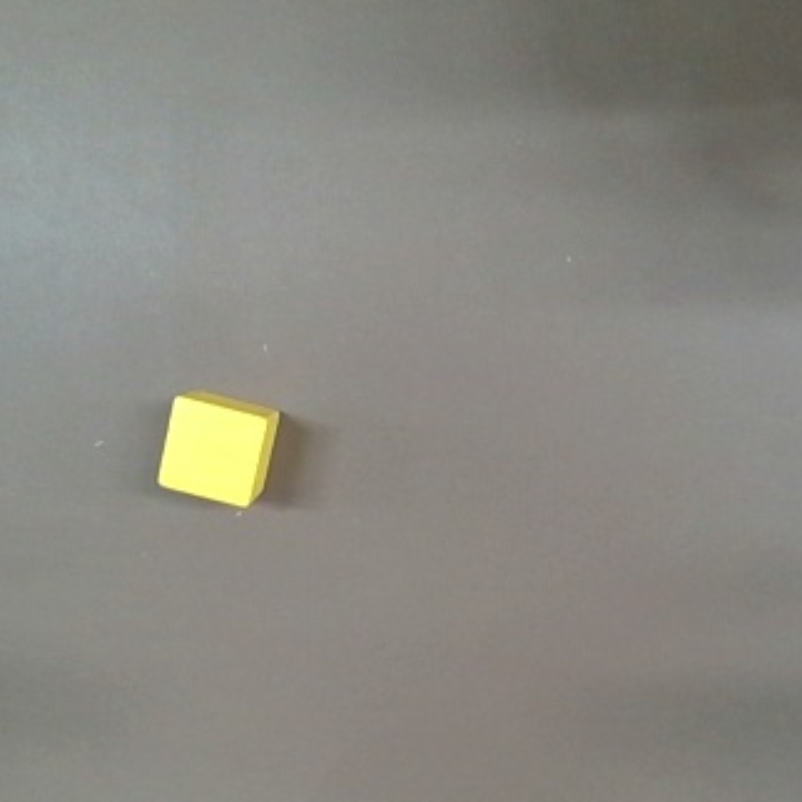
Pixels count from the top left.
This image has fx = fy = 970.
**Test: the yellow block width greater than 22 mm?
a. No b. Yes**
b

**How far away does the yellow block sit from the point where this was shot?
a. 344 mm b. 501 mm c. 731 mm**
b

